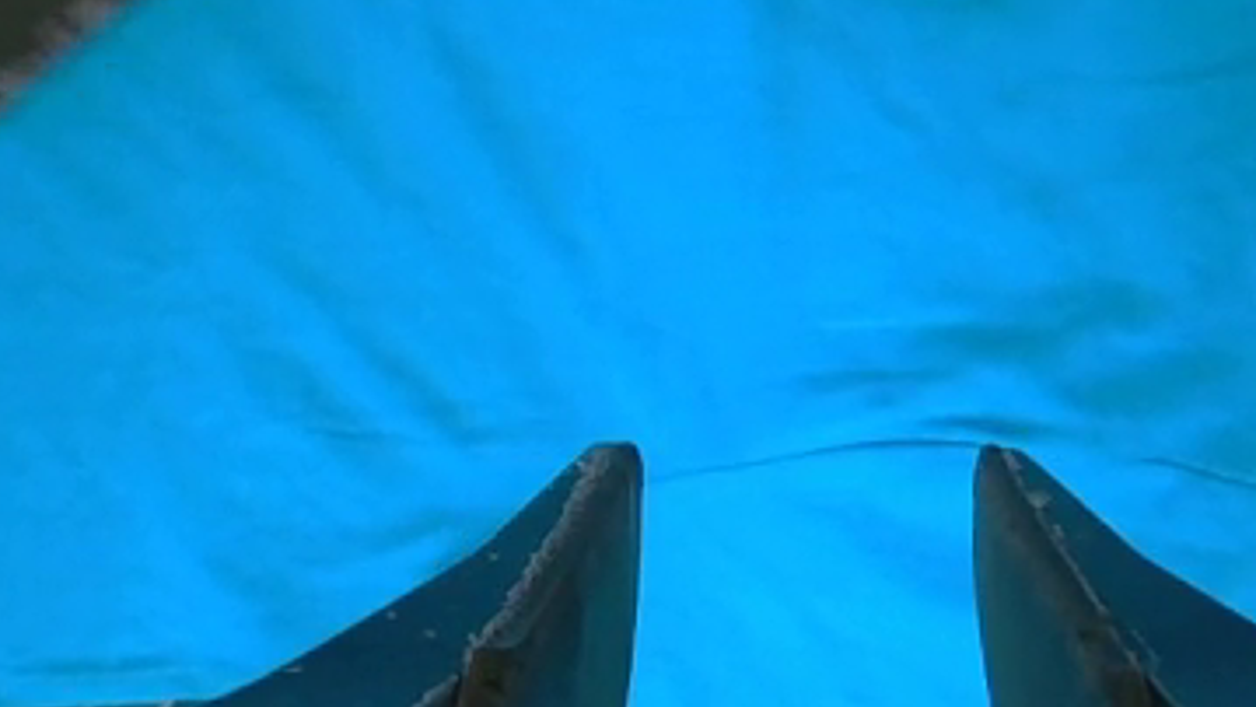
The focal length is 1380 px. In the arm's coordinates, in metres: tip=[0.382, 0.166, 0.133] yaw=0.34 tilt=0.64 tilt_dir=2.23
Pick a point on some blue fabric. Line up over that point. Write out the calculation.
Blue fabric: pixel (792, 26)
Spot straight below the gripper: (951, 243)
Error right in the image ≈ -0.031 m
Error up in the image ≈ 0.041 m
Image right, in the arm's axes = (cos(yaw), sin(yaw)) = (cos(0.34), sin(0.34)) = (0.943, 0.333)
Image up, in the arm's axes = (-sin(yaw), cos(yaw)) = (-0.333, 0.943)
Move = error right × image right + error up × image up = -0.031 × (0.943, 0.333) + 0.041 × (-0.333, 0.943) = (-0.043, 0.028) m
Goal = tip + move = (0.382, 0.166) + (-0.043, 0.028) = (0.339, 0.194) m
Length of the move = √((-0.043)² + 0.028²) = 0.051 m
Lined up before the move (within 0.02 m)? 0.051 ≥ 0.02, so no
